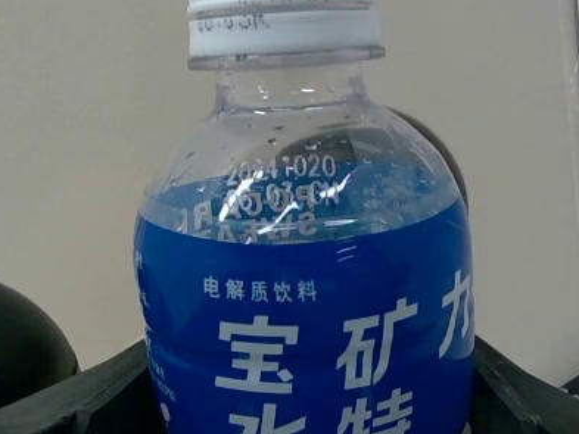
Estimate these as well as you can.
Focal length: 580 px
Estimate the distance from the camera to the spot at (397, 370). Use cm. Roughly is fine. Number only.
9
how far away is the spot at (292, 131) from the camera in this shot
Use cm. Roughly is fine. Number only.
10
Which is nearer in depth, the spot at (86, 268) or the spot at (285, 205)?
spot at (285, 205)
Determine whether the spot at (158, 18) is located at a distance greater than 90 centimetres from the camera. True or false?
false
